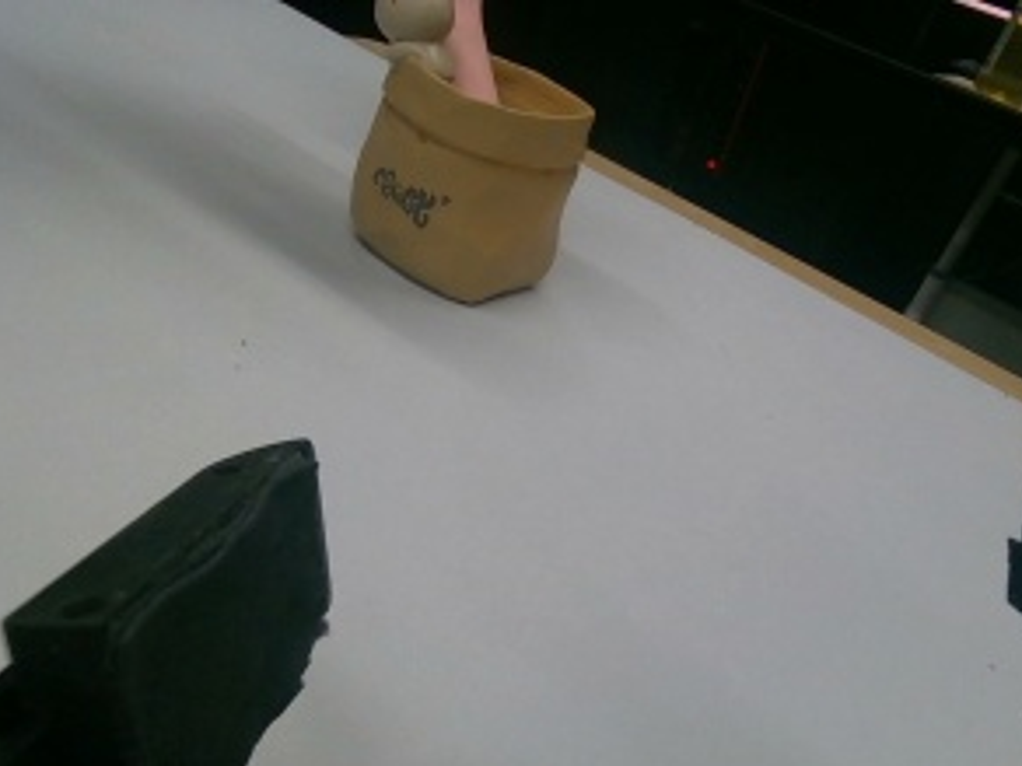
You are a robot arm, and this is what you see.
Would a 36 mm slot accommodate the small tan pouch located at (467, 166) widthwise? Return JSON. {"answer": false}
